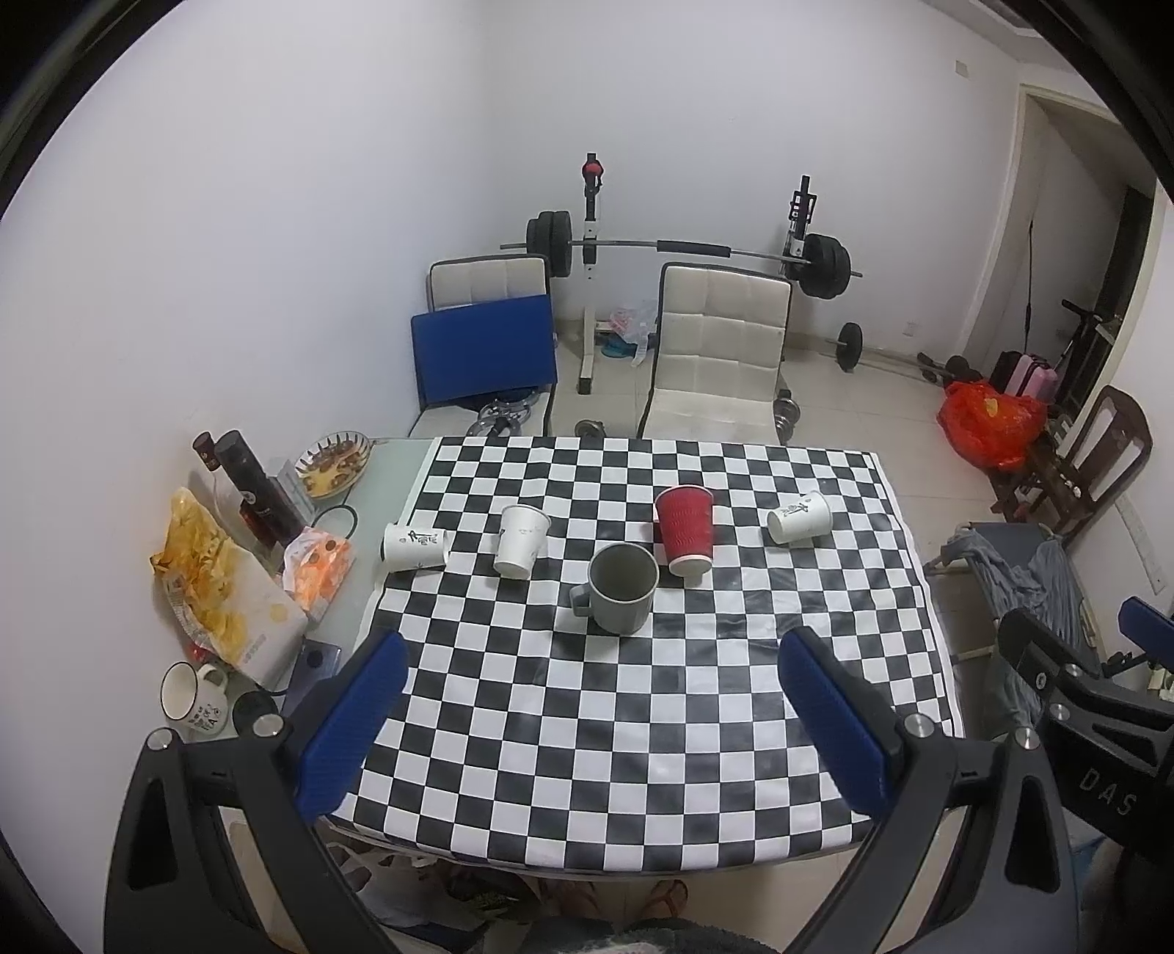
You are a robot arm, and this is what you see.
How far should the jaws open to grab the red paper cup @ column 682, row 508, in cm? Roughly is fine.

7 cm

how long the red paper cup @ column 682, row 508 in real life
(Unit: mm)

122 mm

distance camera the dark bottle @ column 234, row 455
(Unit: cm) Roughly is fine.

45 cm

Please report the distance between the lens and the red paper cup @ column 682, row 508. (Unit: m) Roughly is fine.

0.59 m

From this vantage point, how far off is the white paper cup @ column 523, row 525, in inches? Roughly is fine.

23 in

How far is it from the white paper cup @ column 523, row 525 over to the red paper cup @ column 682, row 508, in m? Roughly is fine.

0.21 m

